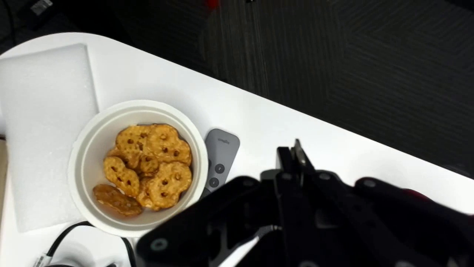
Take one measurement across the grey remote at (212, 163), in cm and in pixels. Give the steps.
Real size ≈ 7.9 cm
Edges: (204, 186), (226, 131)
Size in pixels = √((226 − 204)² + (186 − 131)²) = 59 px
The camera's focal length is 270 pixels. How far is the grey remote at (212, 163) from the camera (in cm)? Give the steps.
Distance = focal length × real size ÷ size in pixels = 270 × 7.9 ÷ 59 = 36.2 cm
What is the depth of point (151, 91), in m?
0.38
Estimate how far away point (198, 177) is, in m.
0.32
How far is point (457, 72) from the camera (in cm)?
124.0
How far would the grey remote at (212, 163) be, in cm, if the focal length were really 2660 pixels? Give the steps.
Distance = focal length × real size ÷ size in pixels = 2660 × 7.9 ÷ 59 = 356.2 cm
